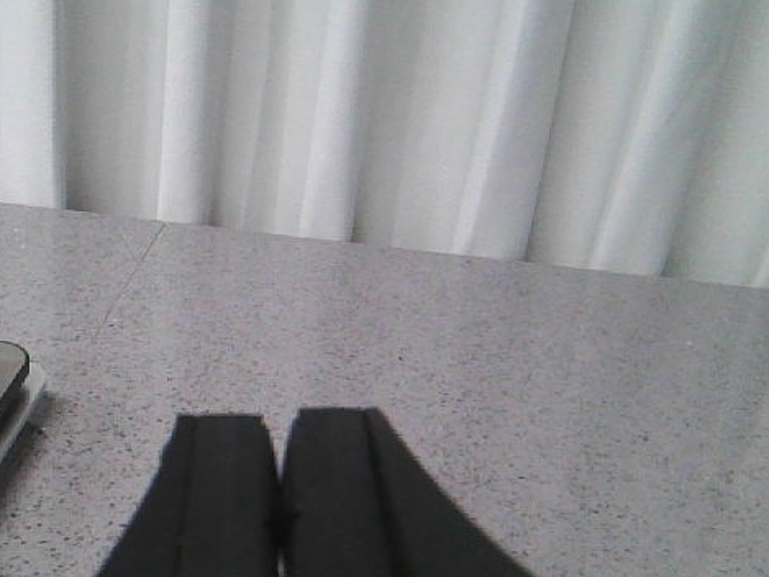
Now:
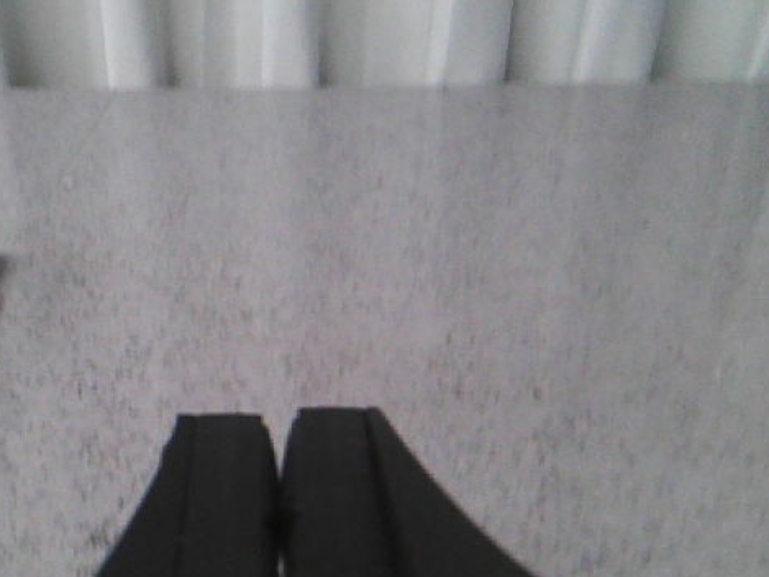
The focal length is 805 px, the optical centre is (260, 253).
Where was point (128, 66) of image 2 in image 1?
[177, 201]
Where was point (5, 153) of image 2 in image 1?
[59, 280]
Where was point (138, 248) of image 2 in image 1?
[175, 403]
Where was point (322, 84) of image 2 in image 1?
[354, 241]
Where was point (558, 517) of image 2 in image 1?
out of view
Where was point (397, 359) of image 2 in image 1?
hidden
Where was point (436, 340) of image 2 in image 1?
hidden
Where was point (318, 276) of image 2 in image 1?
hidden
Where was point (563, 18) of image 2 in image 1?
[585, 209]
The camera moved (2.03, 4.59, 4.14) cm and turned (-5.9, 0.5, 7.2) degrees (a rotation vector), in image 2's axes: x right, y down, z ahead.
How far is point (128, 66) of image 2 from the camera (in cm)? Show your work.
Match in image 1: (177, 201)
Lens distortion: small
Corrected for the turn = (177, 201) rotated by (5.9, -0.5, -7.2) degrees = (158, 128)
Disparity in y = 128 − 66 = 62 px
Pixels from centre = 128 − 253 = -125 px
Depth = (focal length × move down − pixels from centre × move ahead) / disparity = (805 × 4.59 − (-125) × 4.14) / 62 = (3694.95 − (-517.5)) / 62 = 4212.45 / 62 = 67.9 cm
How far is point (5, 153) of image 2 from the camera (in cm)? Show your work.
Match in image 1: (59, 280)
Lens distortion: small
Corrected for the turn = (59, 280) rotated by (5.9, -0.5, -7.2) degrees = (51, 223)
Disparity in y = 223 − 153 = 70 px
Pixels from centre = 223 − 253 = -30 px
Depth = (focal length × move down − pixels from centre × move ahead) / disparity = (805 × 4.59 − (-30) × 4.14) / 70 = (3694.95 − (-124.2)) / 70 = 3819.15 / 70 = 54.6 cm
